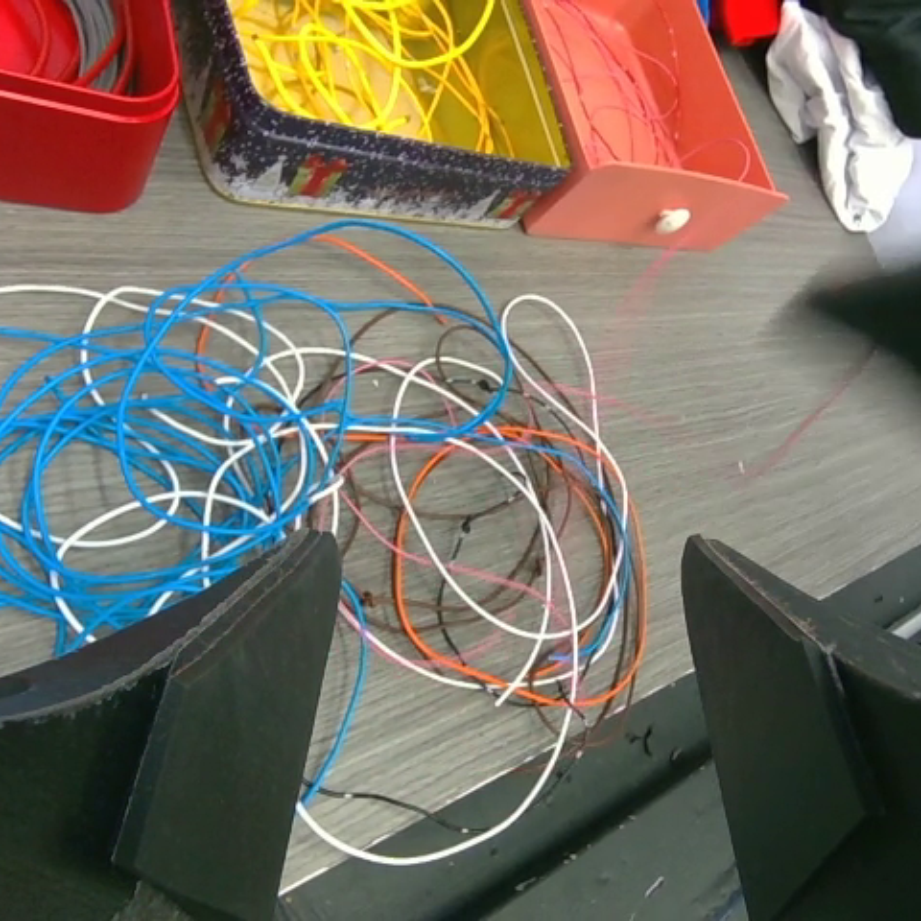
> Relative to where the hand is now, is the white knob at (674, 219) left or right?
right
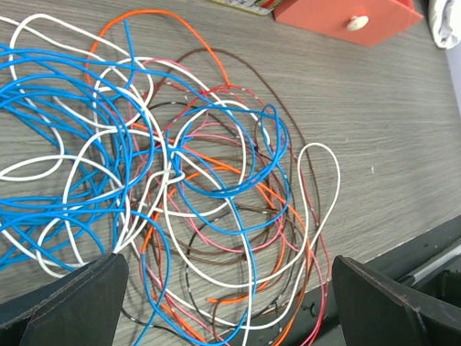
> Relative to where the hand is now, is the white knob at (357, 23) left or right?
right
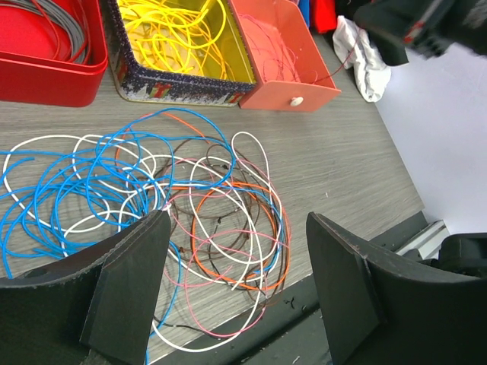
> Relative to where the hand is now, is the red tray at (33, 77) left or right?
left
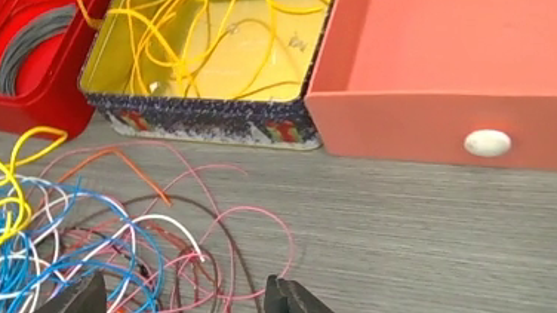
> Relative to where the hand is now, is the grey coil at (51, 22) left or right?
left
